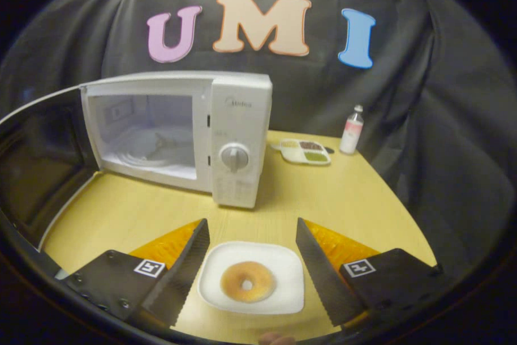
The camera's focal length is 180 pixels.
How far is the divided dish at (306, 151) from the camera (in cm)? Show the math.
True size: about 16.9 cm
Opposite edges: (278, 149), (329, 154)
Size in pixels = sqrt((329 - 278)^2 + (154 - 149)^2) = 51 px
Distance from the camera = focal length * true size / size in pixels = 180 * 16.9 / 51 = 59.6 cm
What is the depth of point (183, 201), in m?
0.34
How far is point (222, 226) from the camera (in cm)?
29.2
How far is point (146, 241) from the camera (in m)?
0.23
